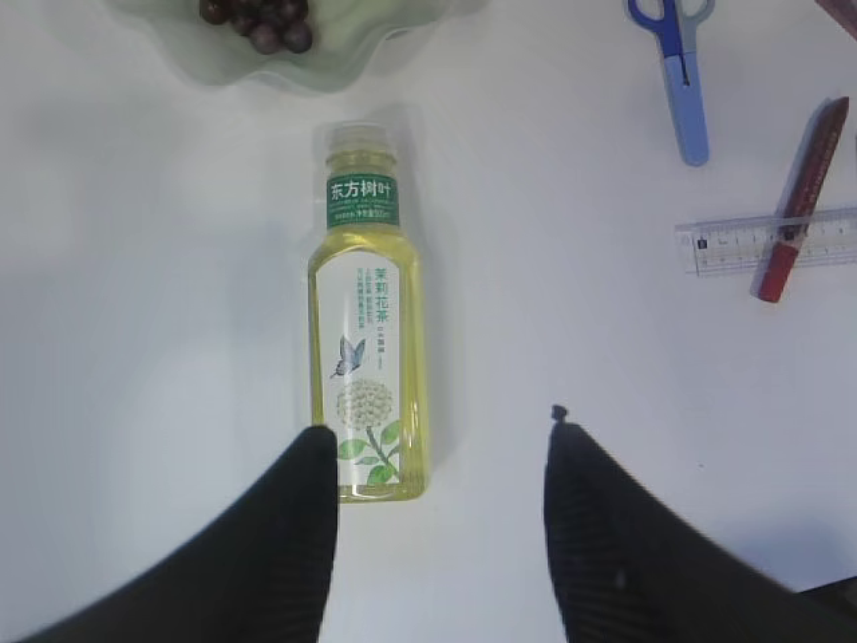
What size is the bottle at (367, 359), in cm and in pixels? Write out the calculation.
True size ≈ 20.2 cm
Edges: (359, 123), (373, 499)
Apparent size = √((373 - 359)² + (499 - 123)²) = 376 px
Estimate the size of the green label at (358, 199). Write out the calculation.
True size ≈ 3.9 cm
Edges: (327, 201), (397, 198)
Apparent size = √((397 - 327)² + (201 - 198)²) = 70 px
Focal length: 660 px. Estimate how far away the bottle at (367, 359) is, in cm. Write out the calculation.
Distance from the camera = focal length × true size / apparent size = 660 × 20.2 / 376 = 35.5 cm
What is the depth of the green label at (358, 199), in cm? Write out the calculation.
Distance from the camera = focal length × true size / apparent size = 660 × 3.9 / 70 = 36.8 cm
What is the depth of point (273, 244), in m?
0.409
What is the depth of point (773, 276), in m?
0.388
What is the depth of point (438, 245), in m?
0.405
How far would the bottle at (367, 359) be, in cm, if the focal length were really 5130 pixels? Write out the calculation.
Distance from the camera = focal length × true size / apparent size = 5130 × 20.2 / 376 = 275.6 cm
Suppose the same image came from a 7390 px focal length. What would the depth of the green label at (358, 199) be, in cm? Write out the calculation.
Distance from the camera = focal length × true size / apparent size = 7390 × 3.9 / 70 = 411.7 cm
